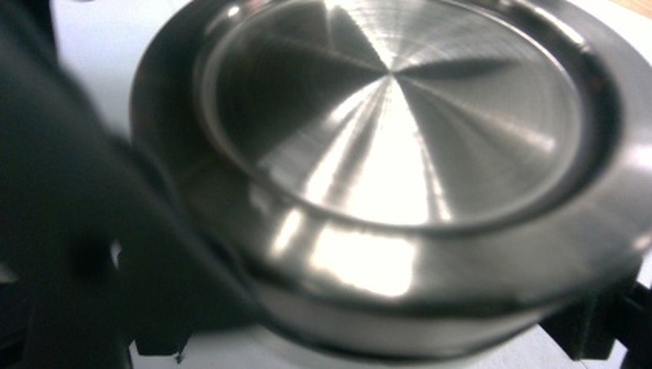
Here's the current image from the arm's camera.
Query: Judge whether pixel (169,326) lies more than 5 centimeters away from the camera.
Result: yes
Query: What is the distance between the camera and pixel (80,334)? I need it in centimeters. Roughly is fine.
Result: 5 centimeters
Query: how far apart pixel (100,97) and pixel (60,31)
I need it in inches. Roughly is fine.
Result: 5 inches
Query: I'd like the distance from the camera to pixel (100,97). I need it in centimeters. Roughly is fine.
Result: 26 centimeters
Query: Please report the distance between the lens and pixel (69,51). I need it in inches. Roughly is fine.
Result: 11 inches
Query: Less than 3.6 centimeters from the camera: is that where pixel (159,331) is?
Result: no
